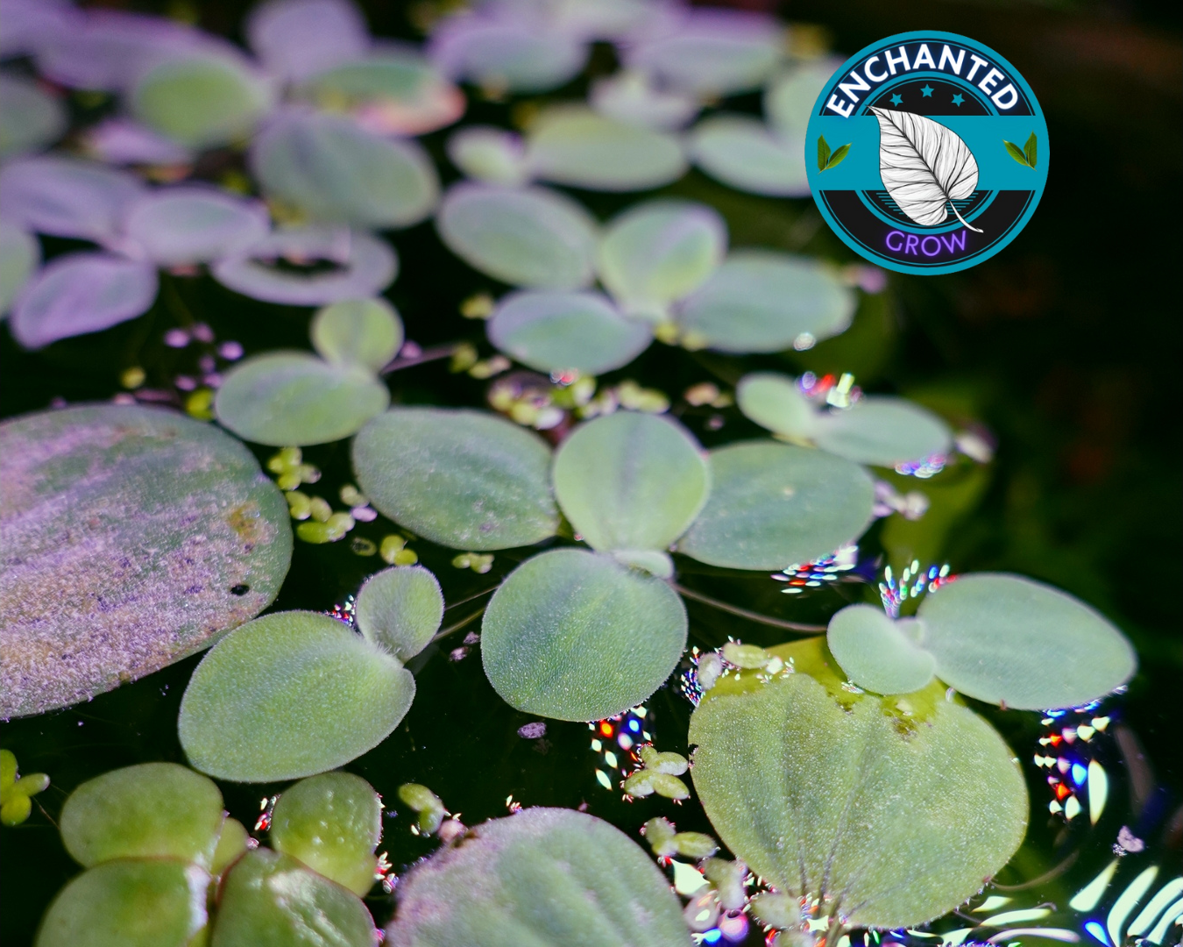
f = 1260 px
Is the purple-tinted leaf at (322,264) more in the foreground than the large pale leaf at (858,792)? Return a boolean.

false

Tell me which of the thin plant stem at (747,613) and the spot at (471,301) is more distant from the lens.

the spot at (471,301)

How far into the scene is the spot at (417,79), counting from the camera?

15.0 centimetres

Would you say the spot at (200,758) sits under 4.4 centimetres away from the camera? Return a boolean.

false

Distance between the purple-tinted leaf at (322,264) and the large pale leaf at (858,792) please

7.2 centimetres

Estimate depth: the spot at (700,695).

9.2 centimetres

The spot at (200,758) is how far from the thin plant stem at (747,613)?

4.1 centimetres

